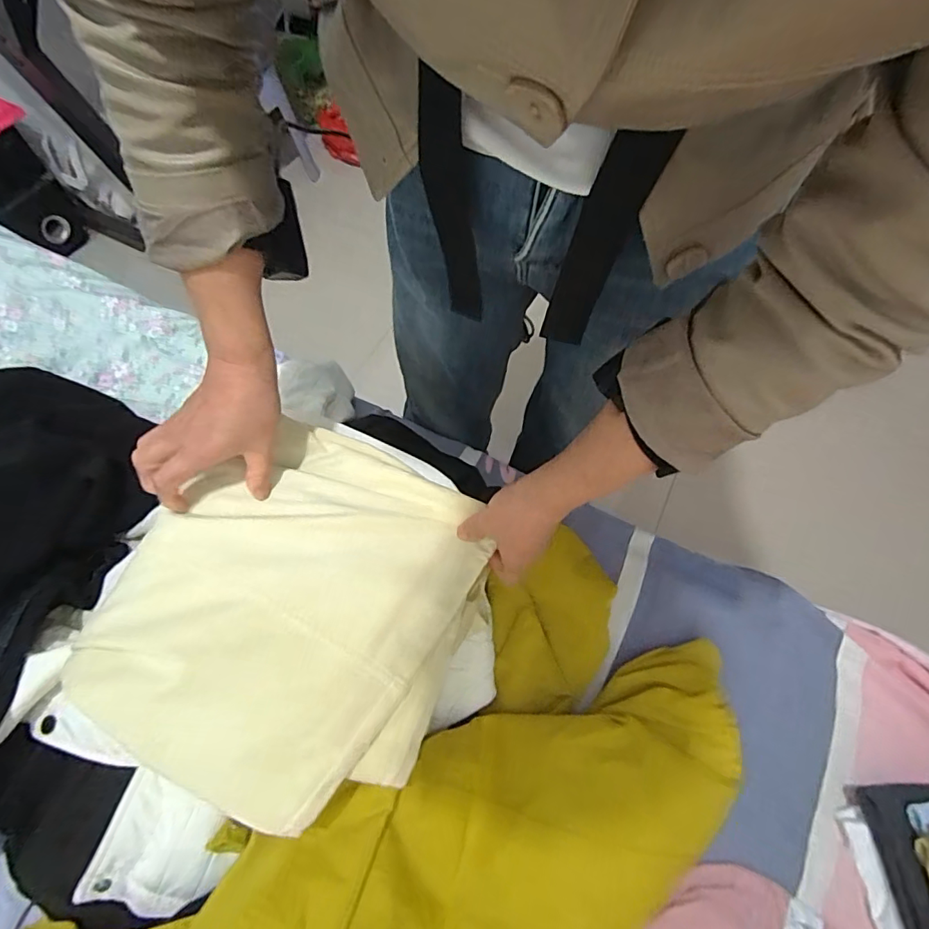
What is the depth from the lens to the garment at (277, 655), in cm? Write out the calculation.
Edge pixels: (401, 451), (189, 793)
Physical span parallel to the image plane: about 31.5 cm
Apparent span = sqrt((401 - 189)^2 + (793 - 451)^2) = 402 px
Focal length: about 510 px
Depth = focal length * physical span / apparent span = 510 * 31.5 / 402 = 40.0 cm
